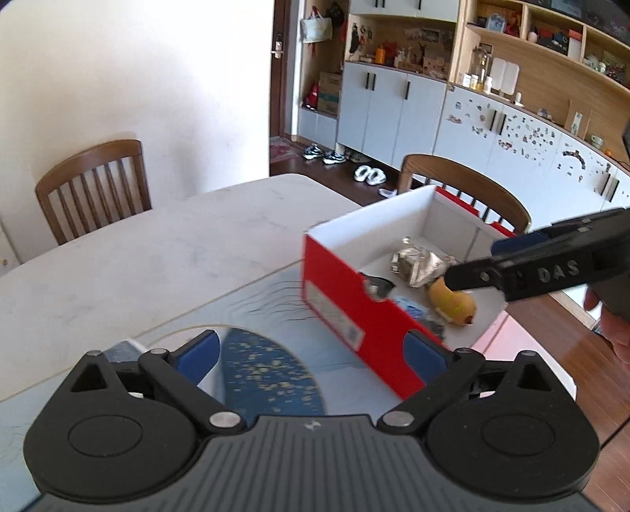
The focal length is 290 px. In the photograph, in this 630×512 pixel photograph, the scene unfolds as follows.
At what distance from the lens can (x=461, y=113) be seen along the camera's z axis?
1.579 metres

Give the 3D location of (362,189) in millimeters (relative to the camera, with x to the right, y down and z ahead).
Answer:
(413, -598, 2343)

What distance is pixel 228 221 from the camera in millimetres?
533

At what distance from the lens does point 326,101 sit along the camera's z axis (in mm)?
2518

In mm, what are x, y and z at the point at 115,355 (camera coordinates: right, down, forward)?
(-210, 99, 253)

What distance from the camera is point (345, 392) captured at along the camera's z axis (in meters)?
0.305

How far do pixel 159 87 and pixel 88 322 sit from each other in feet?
3.135

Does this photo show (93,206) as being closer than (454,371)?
No

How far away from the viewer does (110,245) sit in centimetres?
45.7

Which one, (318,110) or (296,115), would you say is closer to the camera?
(318,110)

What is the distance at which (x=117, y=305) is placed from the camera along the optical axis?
1.185 ft

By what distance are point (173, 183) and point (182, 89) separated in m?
0.410

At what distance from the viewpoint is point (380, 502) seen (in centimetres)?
3.6

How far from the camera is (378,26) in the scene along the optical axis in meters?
1.989

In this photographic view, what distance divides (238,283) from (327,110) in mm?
2613

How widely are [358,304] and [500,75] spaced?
2.157 metres

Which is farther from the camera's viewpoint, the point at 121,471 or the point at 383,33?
the point at 383,33
